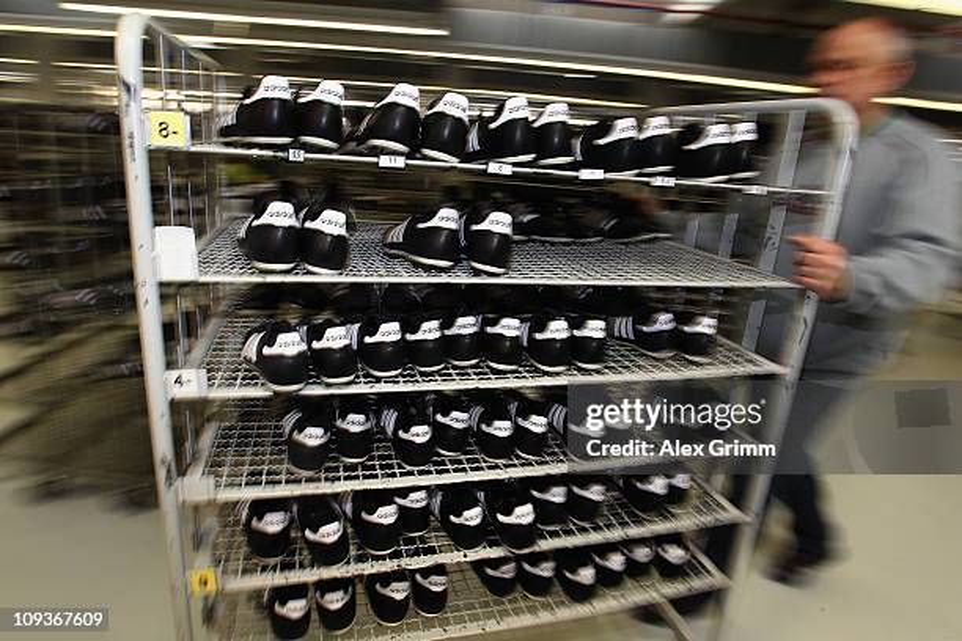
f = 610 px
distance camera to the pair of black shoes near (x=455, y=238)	105.9 centimetres
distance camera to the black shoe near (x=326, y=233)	95.4 centimetres
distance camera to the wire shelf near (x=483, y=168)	99.0 centimetres
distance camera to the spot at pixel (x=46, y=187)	151.9 centimetres
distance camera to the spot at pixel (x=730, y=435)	136.3 centimetres
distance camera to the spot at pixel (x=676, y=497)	135.2 centimetres
